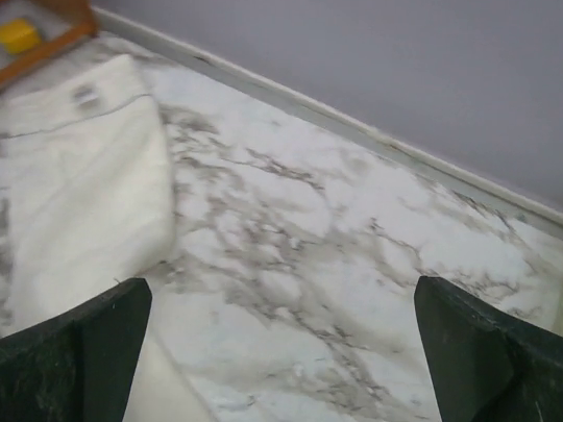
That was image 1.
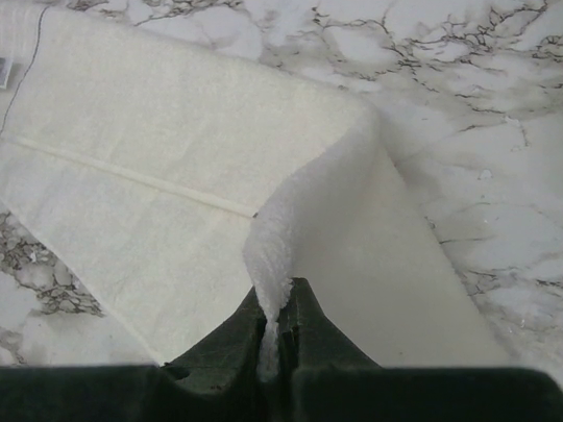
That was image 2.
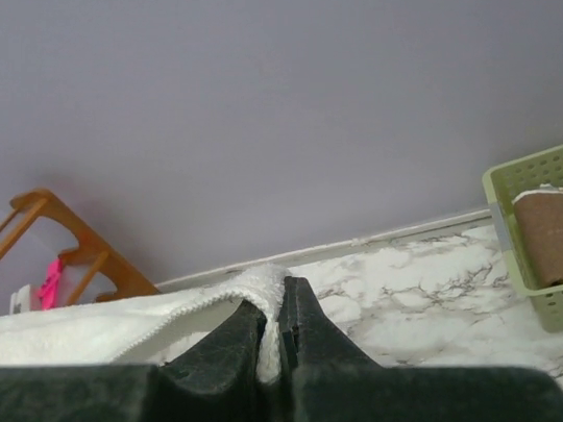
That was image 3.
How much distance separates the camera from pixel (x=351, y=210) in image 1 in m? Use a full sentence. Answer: Looking through the camera, pixel (x=351, y=210) in image 1 is about 0.456 m away.
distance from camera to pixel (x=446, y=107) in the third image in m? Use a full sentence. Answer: The distance from the camera to pixel (x=446, y=107) in the third image is 0.550 m.
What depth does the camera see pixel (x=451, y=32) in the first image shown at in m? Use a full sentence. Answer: The camera sees pixel (x=451, y=32) in the first image shown at a depth of 0.384 m.
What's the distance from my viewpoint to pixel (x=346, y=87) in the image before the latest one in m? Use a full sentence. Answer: Along the camera's viewing axis, pixel (x=346, y=87) in the image before the latest one is 0.295 m out.
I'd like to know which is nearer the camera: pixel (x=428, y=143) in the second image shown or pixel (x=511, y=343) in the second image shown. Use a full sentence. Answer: Pixel (x=428, y=143) in the second image shown and pixel (x=511, y=343) in the second image shown differ in depth, and the closer of them is pixel (x=511, y=343) in the second image shown.
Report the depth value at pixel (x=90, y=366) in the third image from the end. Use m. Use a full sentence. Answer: Measured from the camera, pixel (x=90, y=366) in the third image from the end is 0.106 m away.
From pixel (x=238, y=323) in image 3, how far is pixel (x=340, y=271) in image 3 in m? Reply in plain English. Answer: Straight-line distance, pixel (x=238, y=323) in image 3 to pixel (x=340, y=271) in image 3: 0.613 m.
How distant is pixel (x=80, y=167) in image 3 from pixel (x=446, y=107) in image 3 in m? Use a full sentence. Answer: The direct distance between pixel (x=446, y=107) in image 3 and pixel (x=80, y=167) in image 3 works out to 0.568 m.
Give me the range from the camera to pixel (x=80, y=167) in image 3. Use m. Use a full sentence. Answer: Seen from the camera, pixel (x=80, y=167) in image 3 lies at a depth of 0.751 m.
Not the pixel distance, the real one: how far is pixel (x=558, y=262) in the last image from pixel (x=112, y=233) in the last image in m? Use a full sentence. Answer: Pixel (x=558, y=262) in the last image and pixel (x=112, y=233) in the last image are 0.727 m apart.
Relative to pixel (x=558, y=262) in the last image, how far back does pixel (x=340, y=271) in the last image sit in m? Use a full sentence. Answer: Relative to the camera, pixel (x=340, y=271) in the last image is deeper than pixel (x=558, y=262) in the last image by 0.250 m.
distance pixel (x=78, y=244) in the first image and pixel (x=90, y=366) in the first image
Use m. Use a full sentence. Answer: From pixel (x=78, y=244) in the first image to pixel (x=90, y=366) in the first image it is 0.371 m.
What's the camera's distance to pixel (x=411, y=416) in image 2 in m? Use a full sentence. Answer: The estimated depth of pixel (x=411, y=416) in image 2 from the camera is 0.031 m.
